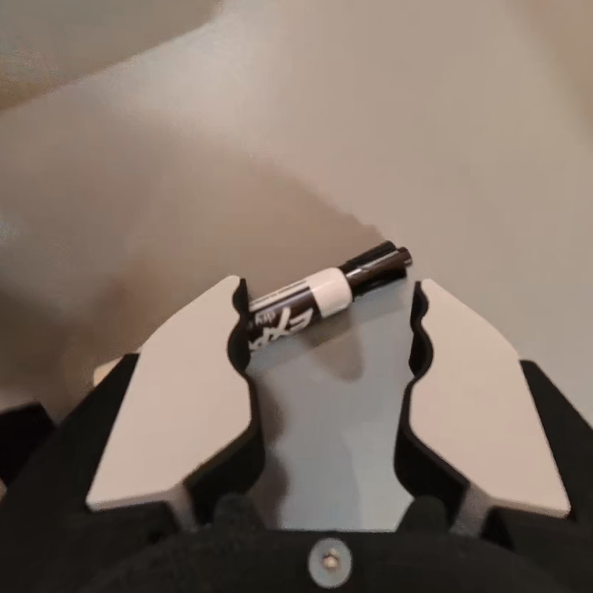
(1) Find the depth of the black marker near (x=320, y=297).
[A] 7.1 cm [B] 14.1 cm
Solution: B
(2) Please report the distance between the lens and the grey table near (x=320, y=96).
[A] 10.3 cm [B] 16.1 cm
Solution: B
(3) Report the depth difference of the spot at pixel (x=63, y=121) with respect to the spot at pixel (x=221, y=347).
[A] 3.7 cm [B] 6.0 cm
Solution: B
(4) Please estimate how far the grey table near (x=320, y=96) lies from the black marker near (x=320, y=297).
[A] 13.9 cm [B] 8.8 cm
Solution: B
(5) Compute the depth of the spot at pixel (x=399, y=126) in camera coordinates.
[A] 16.2 cm [B] 31.4 cm
Solution: A
